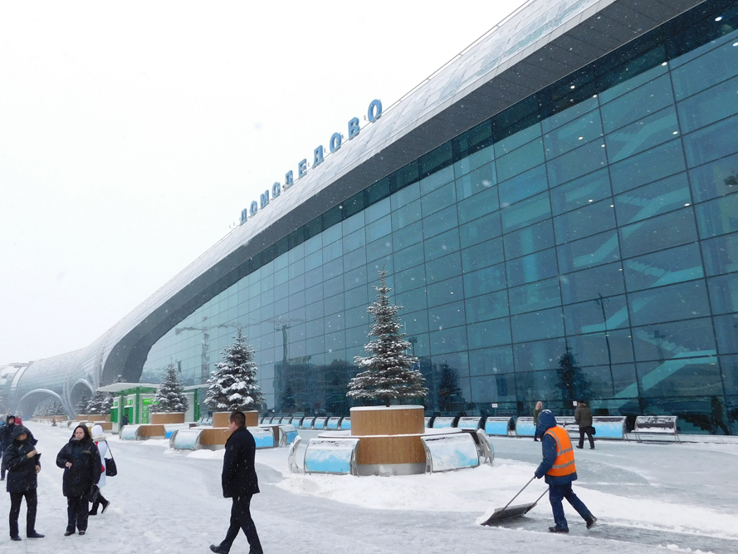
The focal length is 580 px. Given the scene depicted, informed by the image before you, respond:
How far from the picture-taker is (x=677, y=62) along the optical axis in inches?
802

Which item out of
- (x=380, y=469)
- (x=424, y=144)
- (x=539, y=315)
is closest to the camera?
(x=380, y=469)

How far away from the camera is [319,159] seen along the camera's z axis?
1570 inches

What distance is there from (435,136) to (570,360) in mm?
12870

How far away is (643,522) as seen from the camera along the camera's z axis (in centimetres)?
747

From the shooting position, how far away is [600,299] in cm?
2177

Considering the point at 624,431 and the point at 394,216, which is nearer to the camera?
the point at 624,431

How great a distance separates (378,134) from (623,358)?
1758cm

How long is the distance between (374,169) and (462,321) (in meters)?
10.4

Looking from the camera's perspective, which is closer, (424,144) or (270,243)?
(424,144)

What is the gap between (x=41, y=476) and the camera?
578 inches

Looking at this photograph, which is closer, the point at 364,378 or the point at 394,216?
the point at 364,378

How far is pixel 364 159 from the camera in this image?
103ft

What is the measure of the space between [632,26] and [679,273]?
8996 mm

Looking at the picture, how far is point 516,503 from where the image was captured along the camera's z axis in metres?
8.89

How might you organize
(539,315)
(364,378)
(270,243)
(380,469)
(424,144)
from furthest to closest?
(270,243) > (424,144) > (539,315) > (364,378) > (380,469)

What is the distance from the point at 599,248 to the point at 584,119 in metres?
5.40

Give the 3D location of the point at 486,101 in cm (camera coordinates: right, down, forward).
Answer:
(523, -780, 2586)

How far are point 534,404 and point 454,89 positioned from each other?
47.2 ft

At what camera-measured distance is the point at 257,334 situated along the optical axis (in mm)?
45375

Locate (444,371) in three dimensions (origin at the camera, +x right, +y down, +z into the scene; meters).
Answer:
(3.64, 4.57, 28.24)

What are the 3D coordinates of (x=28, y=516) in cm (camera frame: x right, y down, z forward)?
(-440, 309, 738)

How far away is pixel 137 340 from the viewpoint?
232ft
